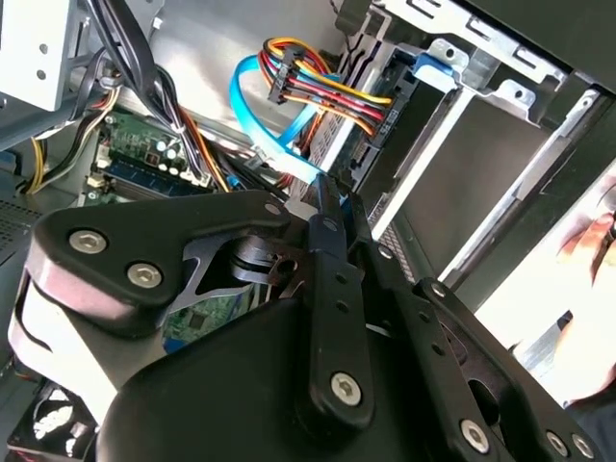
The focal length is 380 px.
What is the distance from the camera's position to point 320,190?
14.9 cm

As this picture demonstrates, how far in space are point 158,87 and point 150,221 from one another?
0.570ft

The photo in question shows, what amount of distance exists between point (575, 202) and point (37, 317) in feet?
0.648

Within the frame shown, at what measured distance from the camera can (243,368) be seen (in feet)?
0.227

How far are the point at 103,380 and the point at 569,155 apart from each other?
18.0 centimetres

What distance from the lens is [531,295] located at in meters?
0.424

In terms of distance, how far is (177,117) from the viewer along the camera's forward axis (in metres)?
0.241

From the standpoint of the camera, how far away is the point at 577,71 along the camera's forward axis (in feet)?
0.465

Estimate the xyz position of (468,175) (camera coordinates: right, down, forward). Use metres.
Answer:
(0.103, -0.033, 0.243)

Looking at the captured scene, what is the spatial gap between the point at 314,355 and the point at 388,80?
5.34 inches

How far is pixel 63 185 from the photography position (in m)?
0.335

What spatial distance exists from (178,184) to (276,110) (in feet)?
0.334

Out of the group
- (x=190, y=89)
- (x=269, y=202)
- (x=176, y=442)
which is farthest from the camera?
(x=190, y=89)

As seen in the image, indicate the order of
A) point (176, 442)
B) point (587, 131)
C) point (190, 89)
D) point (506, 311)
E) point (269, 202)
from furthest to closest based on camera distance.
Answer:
point (506, 311) → point (190, 89) → point (587, 131) → point (269, 202) → point (176, 442)

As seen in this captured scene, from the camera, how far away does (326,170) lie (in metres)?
0.185

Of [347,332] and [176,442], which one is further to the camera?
[347,332]

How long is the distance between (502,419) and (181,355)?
3.04 inches

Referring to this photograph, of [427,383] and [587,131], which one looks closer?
[427,383]

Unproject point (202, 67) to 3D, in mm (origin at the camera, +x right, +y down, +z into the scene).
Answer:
(-82, -126, 297)

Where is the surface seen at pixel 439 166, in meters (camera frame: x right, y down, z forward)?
(0.099, -0.046, 0.285)

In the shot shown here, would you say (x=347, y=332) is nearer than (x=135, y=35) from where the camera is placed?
Yes

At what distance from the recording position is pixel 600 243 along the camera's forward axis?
355 millimetres

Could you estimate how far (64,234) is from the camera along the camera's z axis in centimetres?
7.2
